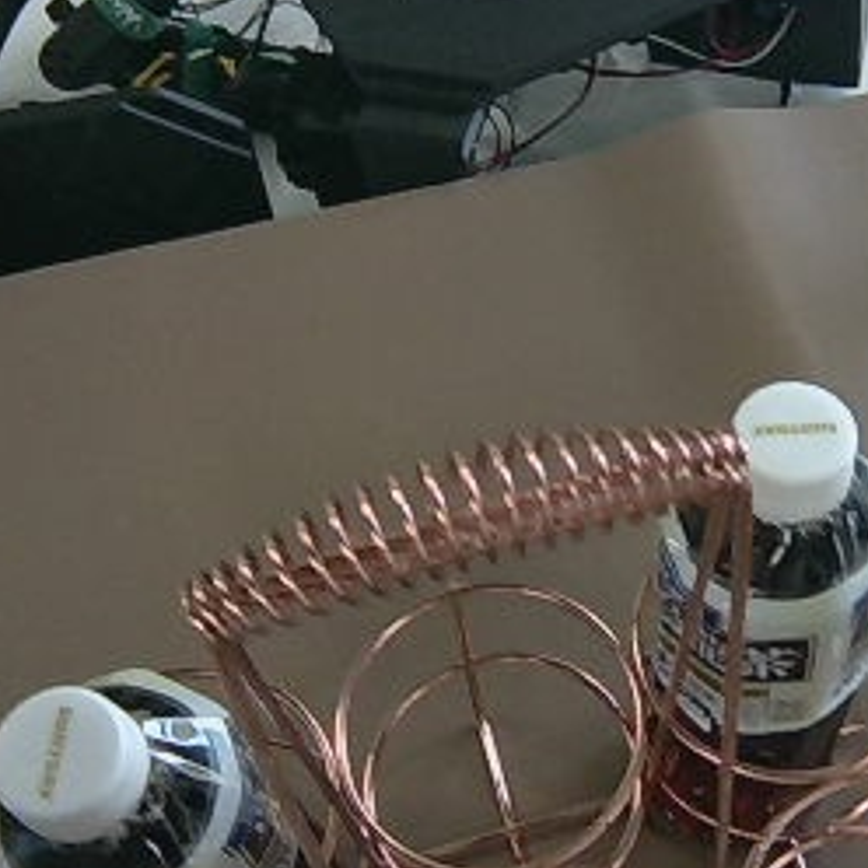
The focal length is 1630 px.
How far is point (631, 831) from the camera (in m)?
0.516
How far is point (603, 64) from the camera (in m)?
0.824
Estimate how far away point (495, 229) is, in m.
0.677
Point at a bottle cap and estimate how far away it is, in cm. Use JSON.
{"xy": [68, 761], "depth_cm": 34.0}
